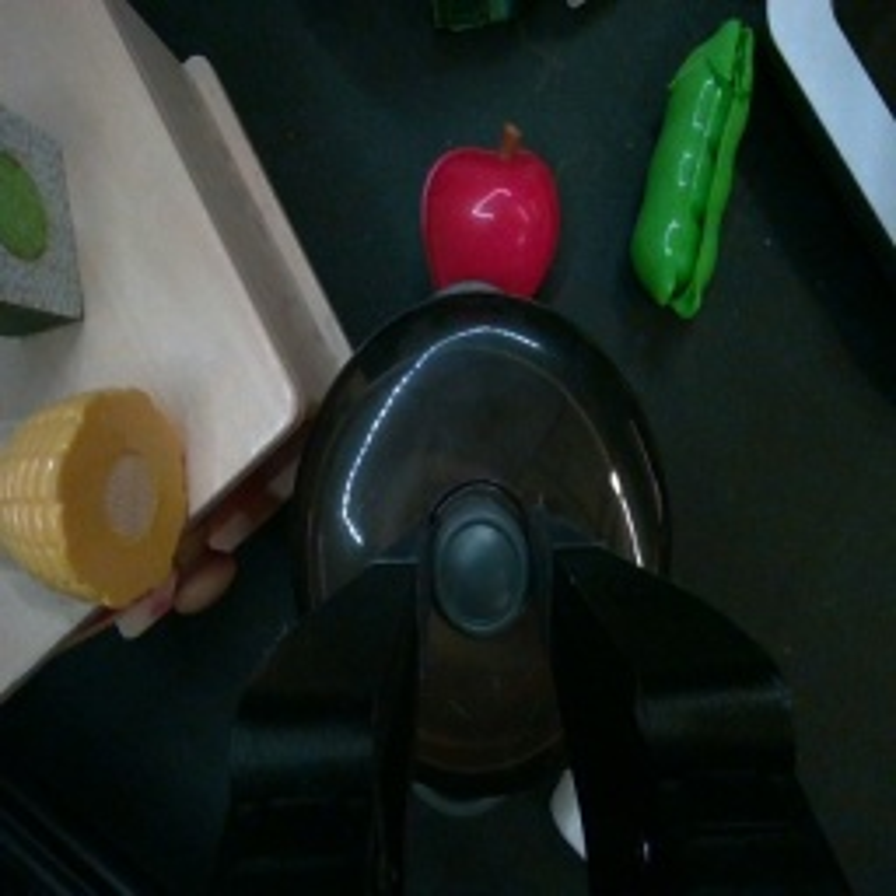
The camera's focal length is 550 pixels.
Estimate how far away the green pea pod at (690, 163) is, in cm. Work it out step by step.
Physical size ≈ 3.0 cm
Opposite edges: (653, 155), (732, 173)
Size in pixels = sqrt((732 - 653)^2 + (173 - 155)^2) = 81 px
Depth = focal length * physical size / size in pixels = 550 * 3.0 / 81 = 20.4 cm
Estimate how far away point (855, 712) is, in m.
0.25
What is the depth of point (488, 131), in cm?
24.2
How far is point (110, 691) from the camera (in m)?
0.27
